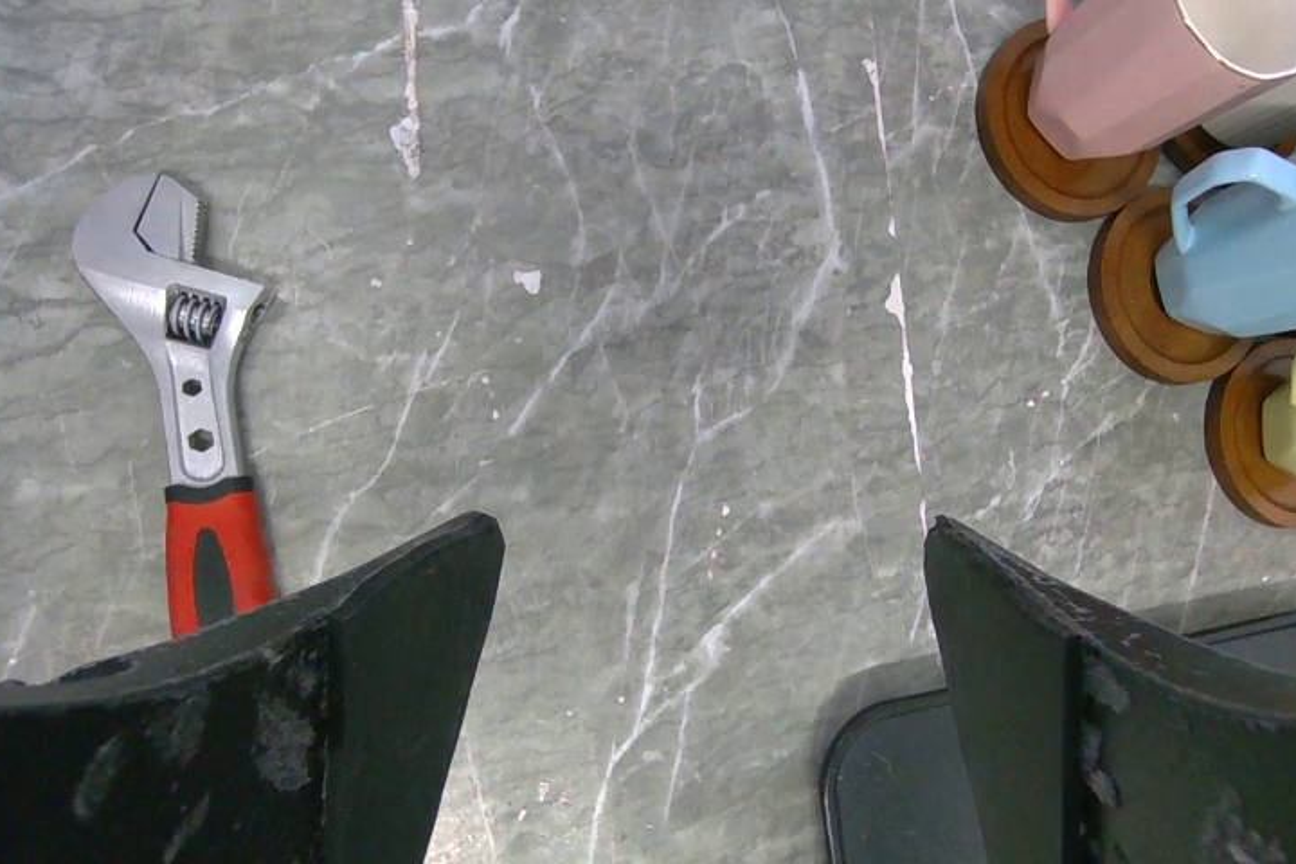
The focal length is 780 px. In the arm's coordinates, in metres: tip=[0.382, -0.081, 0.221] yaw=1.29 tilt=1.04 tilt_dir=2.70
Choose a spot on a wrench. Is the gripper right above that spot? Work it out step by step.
Wrench: at (188, 310)
Spot straight below the gripper: (602, 532)
Error right in the picture ≈ -0.165 m
Error up in the picture ≈ 0.082 m
Picture right, in the arm's axes = (cos(yaw), sin(yaw)) = (cos(1.29), sin(1.29)) = (0.277, 0.961)
Picture up, in the arm's axes = (-sin(yaw), cos(yaw)) = (-0.961, 0.277)
Move = error right × picture right + error up × picture up = -0.165 × (0.277, 0.961) + 0.082 × (-0.961, 0.277) = (-0.125, -0.136) m
Goal = tip + move = (0.382, -0.081) + (-0.125, -0.136) = (0.257, -0.217) m
Distance to move = √((-0.125)² + (-0.136)²) = 0.185 m
Lined up (within 0.02 m)? 0.185 ≥ 0.02, so no
